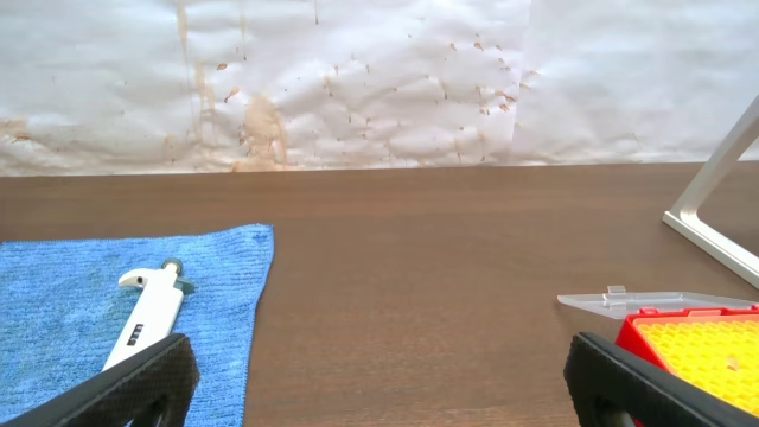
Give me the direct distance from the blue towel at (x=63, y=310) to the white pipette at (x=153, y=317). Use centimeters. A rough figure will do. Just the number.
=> 10
